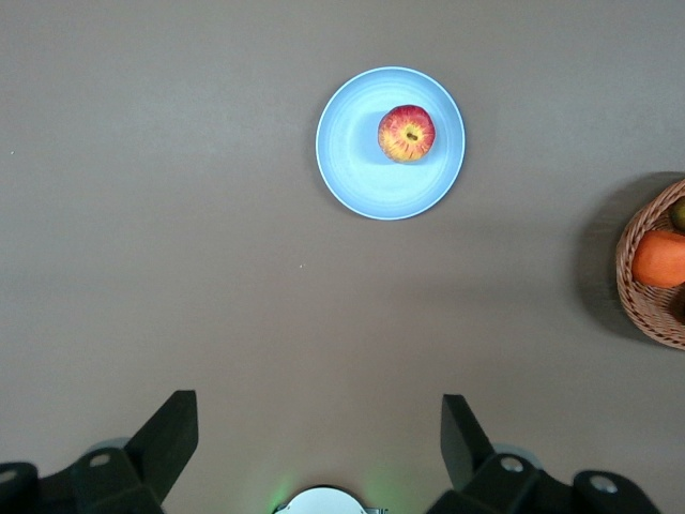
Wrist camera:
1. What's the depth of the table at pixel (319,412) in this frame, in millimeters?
It's about 680 mm away.
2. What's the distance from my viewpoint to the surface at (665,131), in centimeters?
It's about 55.9 cm away.
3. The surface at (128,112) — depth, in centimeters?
It's 58.5 cm away.
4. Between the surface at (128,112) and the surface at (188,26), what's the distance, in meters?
Close to 0.147 m.
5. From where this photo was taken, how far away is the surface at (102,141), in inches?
The depth is 23.5 in.
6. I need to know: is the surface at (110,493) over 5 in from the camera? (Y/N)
N.
